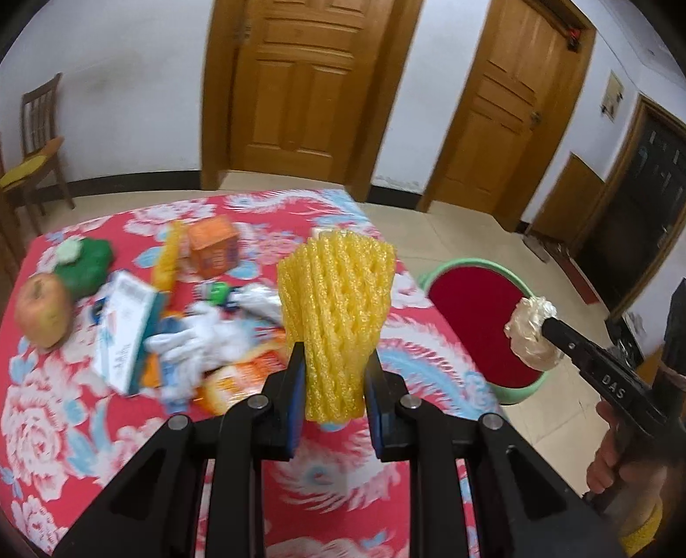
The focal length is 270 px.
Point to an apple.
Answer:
[42, 316]

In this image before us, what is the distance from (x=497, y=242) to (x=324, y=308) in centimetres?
196.0

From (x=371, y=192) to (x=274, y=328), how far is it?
144.6cm

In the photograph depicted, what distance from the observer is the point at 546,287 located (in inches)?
57.98

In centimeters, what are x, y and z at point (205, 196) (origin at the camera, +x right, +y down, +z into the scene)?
(-77.4, -46.6, 132.7)

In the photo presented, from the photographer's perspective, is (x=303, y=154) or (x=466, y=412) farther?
(x=303, y=154)

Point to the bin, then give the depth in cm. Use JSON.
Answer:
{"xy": [473, 325], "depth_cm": 49.7}

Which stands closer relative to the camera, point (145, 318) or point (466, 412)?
point (145, 318)

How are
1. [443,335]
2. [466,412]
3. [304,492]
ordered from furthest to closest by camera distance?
[443,335] → [466,412] → [304,492]

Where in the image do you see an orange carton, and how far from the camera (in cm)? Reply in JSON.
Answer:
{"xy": [212, 250], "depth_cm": 23.7}

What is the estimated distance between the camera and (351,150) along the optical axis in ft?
5.076

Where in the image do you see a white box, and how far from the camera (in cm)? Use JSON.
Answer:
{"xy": [123, 334], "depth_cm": 15.0}

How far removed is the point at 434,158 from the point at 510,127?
0.772 meters

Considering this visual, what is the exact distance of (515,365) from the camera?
390mm

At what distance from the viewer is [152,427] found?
0.143 meters

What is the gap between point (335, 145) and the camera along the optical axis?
1517 mm

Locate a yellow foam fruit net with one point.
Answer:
[337, 312]

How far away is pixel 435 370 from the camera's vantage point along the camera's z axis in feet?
0.773

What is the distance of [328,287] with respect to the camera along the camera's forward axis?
0.122 m

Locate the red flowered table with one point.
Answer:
(57, 430)

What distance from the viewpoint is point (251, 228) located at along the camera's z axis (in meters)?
0.327

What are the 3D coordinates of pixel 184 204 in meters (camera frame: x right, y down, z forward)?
(-0.234, -0.110, 0.338)

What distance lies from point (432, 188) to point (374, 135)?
0.529m
